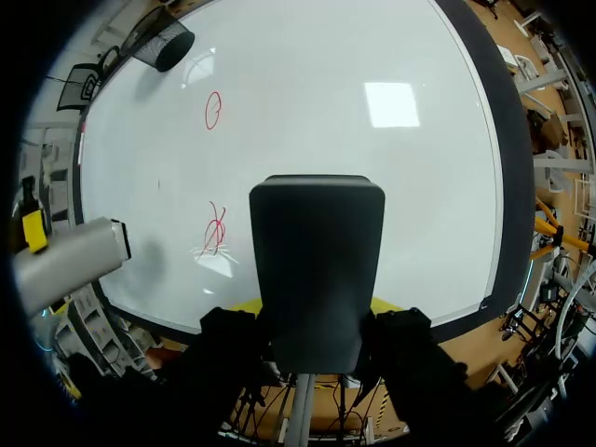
the spot at pixel (250,96) camera depth (cm): 17.3
the eraser at pixel (316,269) camera depth (cm): 7.8
the scribble at pixel (214,234) camera depth (cm): 20.8
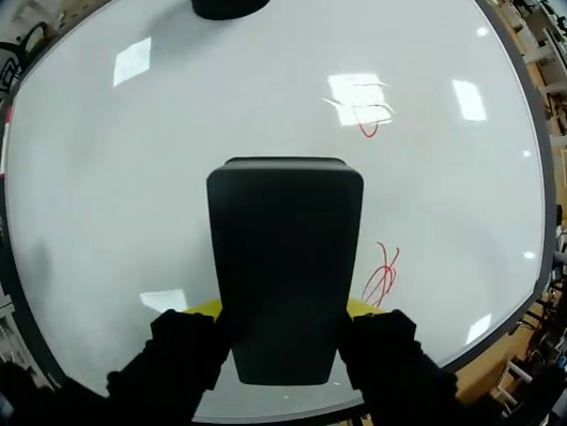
the spot at pixel (311,218) camera depth (cm): 7.1
the spot at pixel (368,42) camera depth (cm): 15.4
the spot at pixel (139,286) camera depth (cm): 16.5
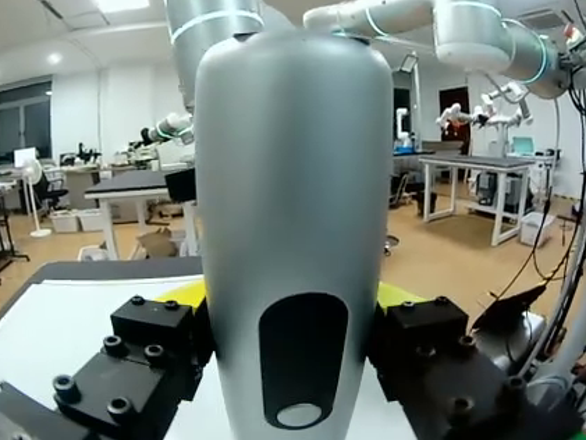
the probe at pixel (295,268) camera depth (cm): 7.2
the spot at pixel (128,184) camera depth (cm): 152.5
the spot at pixel (411,287) camera depth (cm): 190.3
